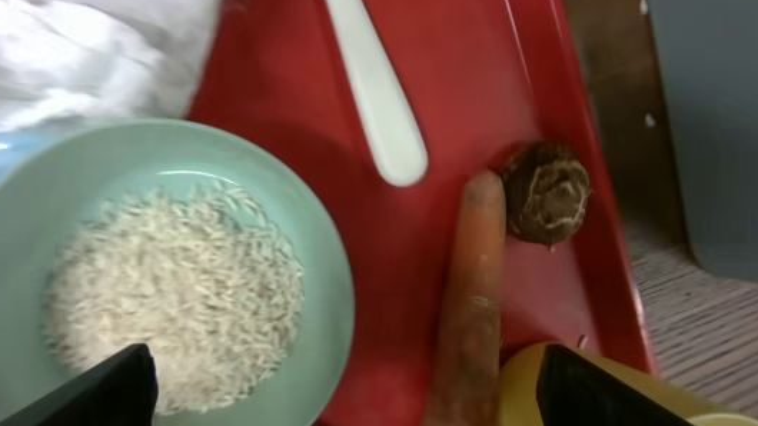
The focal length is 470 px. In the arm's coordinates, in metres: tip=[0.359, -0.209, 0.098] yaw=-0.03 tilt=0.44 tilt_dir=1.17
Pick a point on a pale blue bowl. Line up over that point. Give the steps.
Pale blue bowl: at (139, 155)
Going straight down, the gripper lands at: (309, 274)
Offset right in the image ≈ -0.060 m
Offset up in the image ≈ 0.046 m
Image right, in the arm's axes = (cos(yaw), sin(yaw)) = (cos(-0.03), sin(-0.03)) = (1.000, -0.030)
Image up, in the arm's axes = (-sin(yaw), cos(yaw)) = (0.030, 1.000)
Move = offset right * image right + offset up * image up = -0.060 * (1.000, -0.030) + 0.046 * (0.030, 1.000) = (-0.059, 0.048) m
Target = tip + move = (0.359, -0.209) + (-0.059, 0.048) = (0.300, -0.161) m
Distance to move = sqrt((-0.059)^2 + 0.048^2) = 0.076 m
Lined up to begin with (within 0.02 m)? 0.076 >= 0.02, so no
